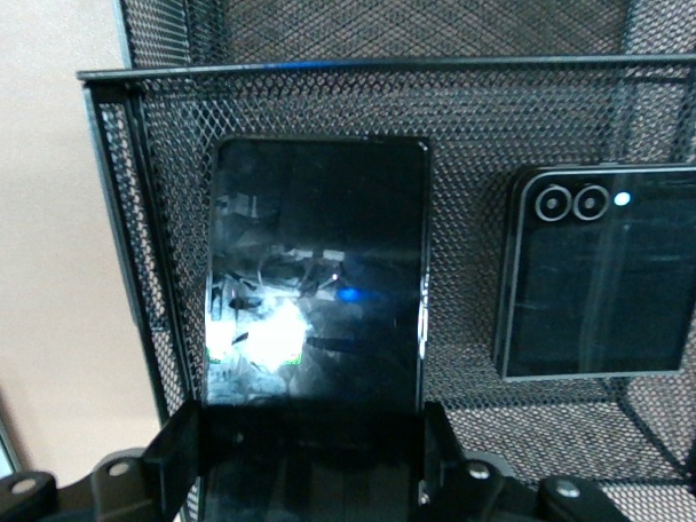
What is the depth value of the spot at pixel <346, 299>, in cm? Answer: about 14.1 cm
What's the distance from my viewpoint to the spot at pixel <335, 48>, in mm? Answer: about 258 mm
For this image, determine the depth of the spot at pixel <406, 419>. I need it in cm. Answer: about 14.0 cm
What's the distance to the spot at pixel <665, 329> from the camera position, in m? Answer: about 0.169 m
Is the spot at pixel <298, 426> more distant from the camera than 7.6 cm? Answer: yes
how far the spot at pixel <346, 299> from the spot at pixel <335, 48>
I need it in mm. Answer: about 180 mm
